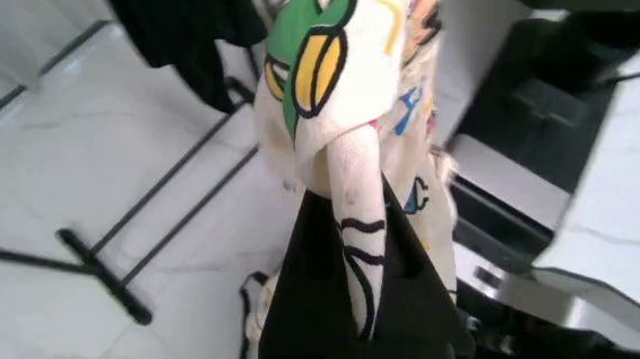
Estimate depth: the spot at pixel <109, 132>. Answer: roughly 49.5 in
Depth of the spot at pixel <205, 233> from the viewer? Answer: roughly 44.5 in
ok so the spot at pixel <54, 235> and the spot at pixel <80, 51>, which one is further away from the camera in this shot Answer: the spot at pixel <80, 51>
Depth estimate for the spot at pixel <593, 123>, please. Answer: roughly 17.0 in
